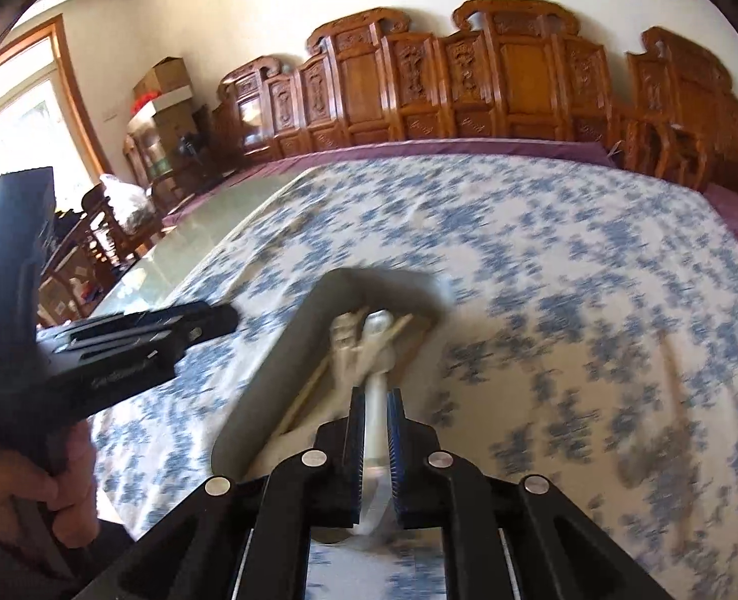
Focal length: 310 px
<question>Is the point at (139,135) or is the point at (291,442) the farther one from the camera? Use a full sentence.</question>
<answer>For the point at (139,135) versus the point at (291,442), the deeper object is the point at (139,135).</answer>
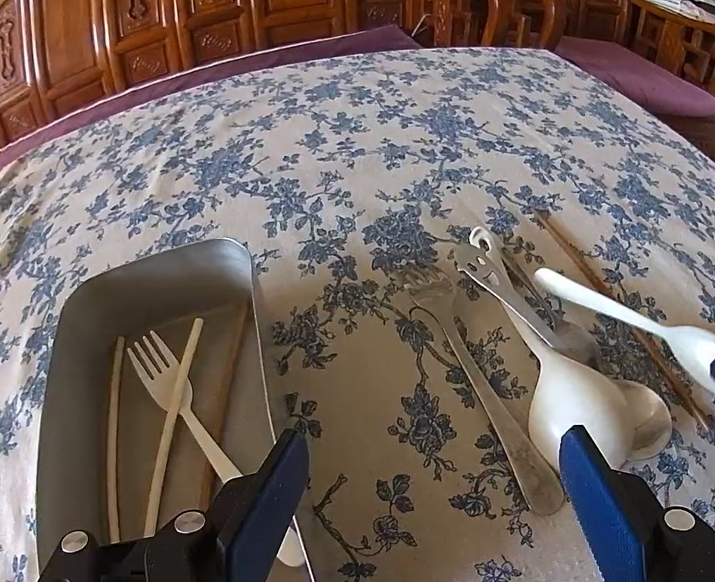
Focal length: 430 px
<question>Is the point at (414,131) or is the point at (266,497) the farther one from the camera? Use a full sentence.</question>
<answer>For the point at (414,131) versus the point at (266,497), the deeper object is the point at (414,131).</answer>
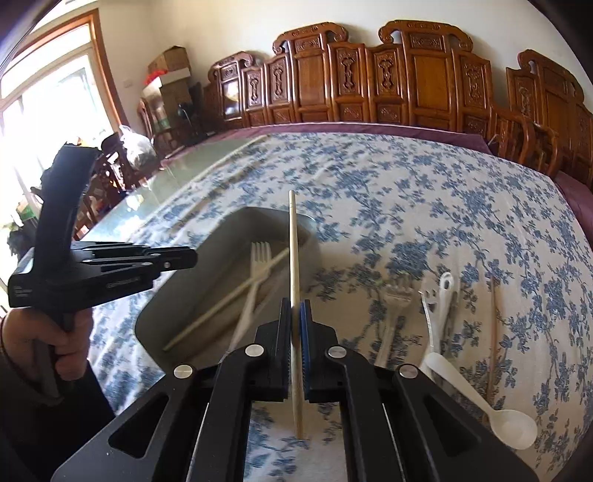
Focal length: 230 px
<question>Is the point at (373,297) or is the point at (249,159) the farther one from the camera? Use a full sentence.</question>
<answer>For the point at (373,297) versus the point at (249,159), the deeper object is the point at (249,159).</answer>
